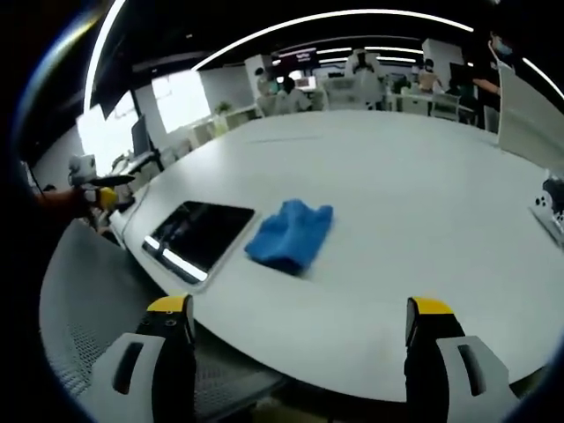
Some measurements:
- Report the depth value at the big white table at <396, 212>.
- 0.237 meters
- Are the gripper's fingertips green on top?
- No, they're yellow on top.
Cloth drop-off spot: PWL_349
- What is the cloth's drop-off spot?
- PWL_349
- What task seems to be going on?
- Possibly wiping or tidying a table
- Estimate how far the crumpled blue cleaning cloth at <291, 236> lies from the big white table at <396, 212> in the physical scene.
- 0.155 meters
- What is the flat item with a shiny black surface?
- It looks like a tablet or similar flat device with a glossy black screen.
- Guess how far the spot at pixel <343, 295> is from the lens.
- 0.166 meters
